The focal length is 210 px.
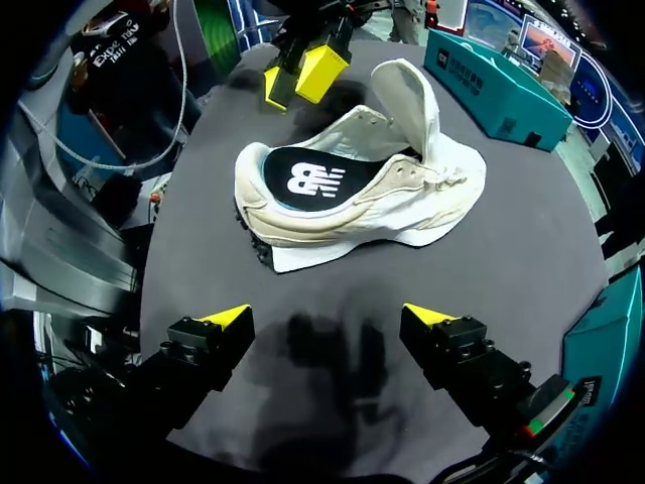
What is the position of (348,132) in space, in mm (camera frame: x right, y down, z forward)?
(19, -89, 177)

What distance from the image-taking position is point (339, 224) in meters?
0.15

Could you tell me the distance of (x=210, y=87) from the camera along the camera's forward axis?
196.5 cm

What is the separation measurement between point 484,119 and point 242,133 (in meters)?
0.47

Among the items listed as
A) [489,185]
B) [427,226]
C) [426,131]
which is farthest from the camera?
[489,185]

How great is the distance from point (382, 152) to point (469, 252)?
6.08 inches

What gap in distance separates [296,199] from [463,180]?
0.564ft

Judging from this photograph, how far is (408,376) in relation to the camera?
0.16m

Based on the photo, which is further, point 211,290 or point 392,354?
point 211,290

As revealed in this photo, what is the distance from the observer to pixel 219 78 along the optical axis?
2025 mm

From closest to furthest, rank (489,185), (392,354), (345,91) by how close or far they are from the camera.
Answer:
(392,354) → (489,185) → (345,91)

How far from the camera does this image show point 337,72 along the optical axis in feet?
0.40

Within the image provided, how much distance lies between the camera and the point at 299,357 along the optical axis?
0.18m

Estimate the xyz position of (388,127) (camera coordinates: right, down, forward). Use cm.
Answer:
(5.7, -9.6, 17.4)

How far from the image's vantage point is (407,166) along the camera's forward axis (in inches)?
5.37

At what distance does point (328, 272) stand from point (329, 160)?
10.9 centimetres

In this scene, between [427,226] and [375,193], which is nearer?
[375,193]

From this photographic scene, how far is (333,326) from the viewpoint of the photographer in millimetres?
190

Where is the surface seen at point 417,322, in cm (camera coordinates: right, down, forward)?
(4.4, 4.4, 9.0)

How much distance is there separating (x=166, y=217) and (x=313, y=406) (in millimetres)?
316

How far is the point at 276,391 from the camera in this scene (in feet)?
0.53

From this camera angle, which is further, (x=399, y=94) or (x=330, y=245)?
(x=330, y=245)

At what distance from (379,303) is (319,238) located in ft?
0.30
